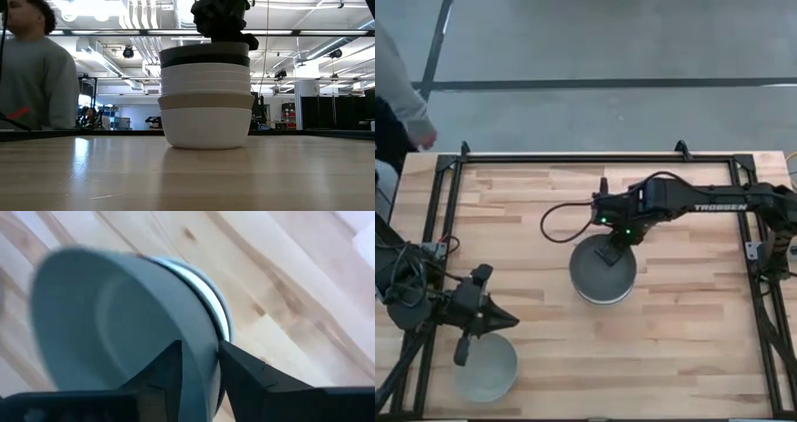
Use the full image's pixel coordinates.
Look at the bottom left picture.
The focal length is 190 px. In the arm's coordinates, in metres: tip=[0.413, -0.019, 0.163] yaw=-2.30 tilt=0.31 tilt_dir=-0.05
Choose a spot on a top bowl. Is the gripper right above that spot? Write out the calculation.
Top bowl: pixel (105, 316)
Spot straight below the gripper: (205, 348)
Error right in the image ~ -0.101 m
Error up in the image ~ 0.009 m
Image right, in the arm's axes = (cos(yaw), sin(yaw)) = (cos(-2.30), sin(-2.30)) = (-0.666, -0.746)
Image up, in the arm's axes = (-sin(yaw), cos(yaw)) = (0.746, -0.666)
Move = error right * image right + error up * image up = -0.101 * (-0.666, -0.746) + 0.009 * (0.746, -0.666) = (0.074, 0.069) m
New position = tip + move = (0.413, -0.019) + (0.074, 0.069) = (0.487, 0.050) m
Length of the move = sqrt(0.074**2 + 0.069**2) = 0.101 m
Lined up (within 0.02 m)? 0.101 >= 0.02, so no
